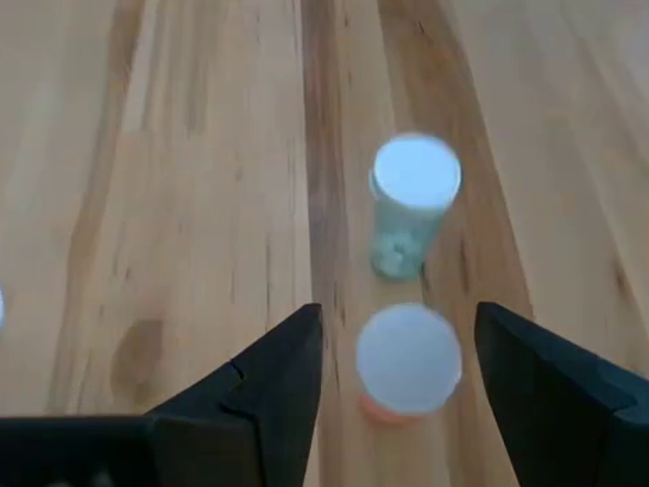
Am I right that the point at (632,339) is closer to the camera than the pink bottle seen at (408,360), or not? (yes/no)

No.

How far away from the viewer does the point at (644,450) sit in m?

0.05

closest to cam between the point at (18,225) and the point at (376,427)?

point at (376,427)

